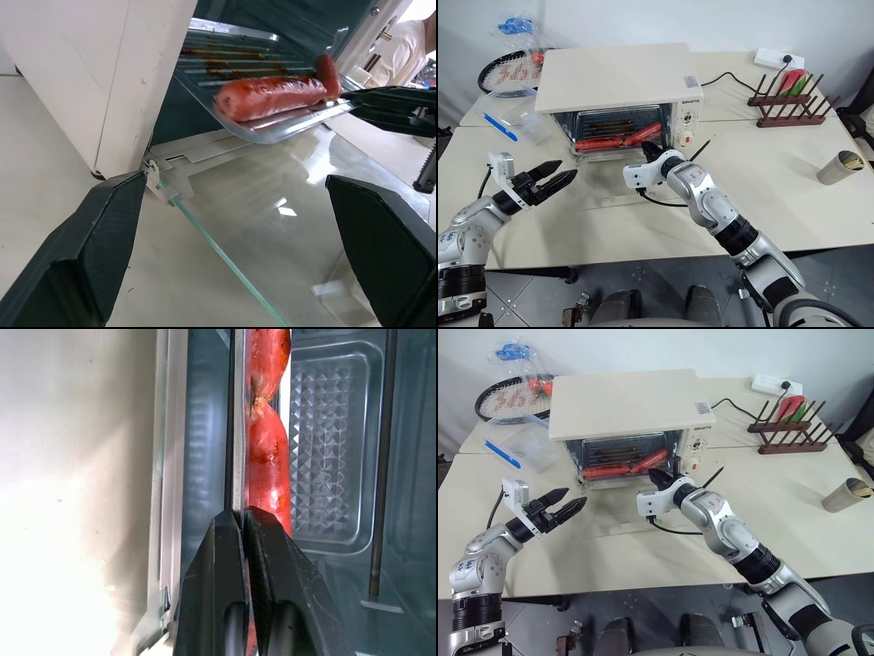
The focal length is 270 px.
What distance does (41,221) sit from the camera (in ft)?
0.485

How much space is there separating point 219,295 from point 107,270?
0.099m

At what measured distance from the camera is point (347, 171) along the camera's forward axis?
31.4 centimetres

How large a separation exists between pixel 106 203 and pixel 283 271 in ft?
0.479

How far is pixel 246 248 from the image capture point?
18.2cm

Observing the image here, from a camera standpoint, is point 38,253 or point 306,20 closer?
point 38,253

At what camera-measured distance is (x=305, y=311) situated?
0.164 metres

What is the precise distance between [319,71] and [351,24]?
0.134m

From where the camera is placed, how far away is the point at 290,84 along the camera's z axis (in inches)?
6.53

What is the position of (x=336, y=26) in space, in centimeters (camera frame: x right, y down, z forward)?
(14.2, -16.2, 30.9)

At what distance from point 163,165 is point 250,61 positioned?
0.146 metres

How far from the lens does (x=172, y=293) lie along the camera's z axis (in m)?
0.143

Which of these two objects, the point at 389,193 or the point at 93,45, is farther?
the point at 93,45

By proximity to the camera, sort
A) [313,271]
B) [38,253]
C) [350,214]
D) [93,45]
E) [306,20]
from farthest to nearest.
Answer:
[306,20], [313,271], [93,45], [350,214], [38,253]

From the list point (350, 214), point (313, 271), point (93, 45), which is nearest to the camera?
point (350, 214)

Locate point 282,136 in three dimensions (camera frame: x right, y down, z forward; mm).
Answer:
(36, -15, 144)

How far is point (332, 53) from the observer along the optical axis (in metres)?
0.328

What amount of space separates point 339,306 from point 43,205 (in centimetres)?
19.7

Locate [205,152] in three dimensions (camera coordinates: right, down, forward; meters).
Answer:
(-0.007, -0.008, 0.178)

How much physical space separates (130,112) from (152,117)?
11 millimetres

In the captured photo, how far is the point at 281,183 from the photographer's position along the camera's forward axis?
25.7 cm

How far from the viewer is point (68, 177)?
0.171 metres

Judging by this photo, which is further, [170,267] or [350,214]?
[170,267]
